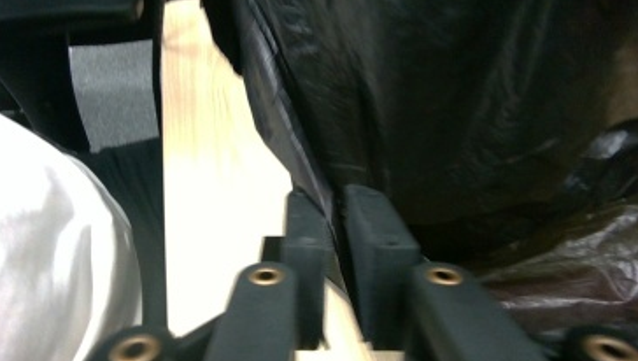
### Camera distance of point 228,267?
0.297 m

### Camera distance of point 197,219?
0.322 m

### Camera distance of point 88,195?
0.333 m

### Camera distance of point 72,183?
0.328 m

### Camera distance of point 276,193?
0.341 m

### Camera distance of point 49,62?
0.465 m

